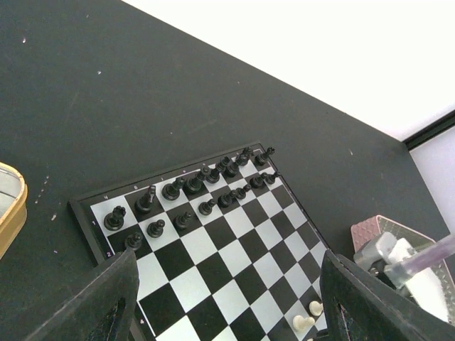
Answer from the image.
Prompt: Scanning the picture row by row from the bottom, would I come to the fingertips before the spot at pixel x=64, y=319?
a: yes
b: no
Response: b: no

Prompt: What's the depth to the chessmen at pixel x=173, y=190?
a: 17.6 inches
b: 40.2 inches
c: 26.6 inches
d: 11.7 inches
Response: d: 11.7 inches

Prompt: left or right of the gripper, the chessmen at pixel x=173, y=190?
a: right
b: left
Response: b: left

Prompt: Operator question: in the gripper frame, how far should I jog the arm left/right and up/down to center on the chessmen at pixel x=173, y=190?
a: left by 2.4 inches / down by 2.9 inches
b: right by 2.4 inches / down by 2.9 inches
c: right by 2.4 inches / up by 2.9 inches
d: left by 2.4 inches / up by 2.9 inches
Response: a: left by 2.4 inches / down by 2.9 inches

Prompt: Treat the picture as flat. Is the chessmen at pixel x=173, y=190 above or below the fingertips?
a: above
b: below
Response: a: above

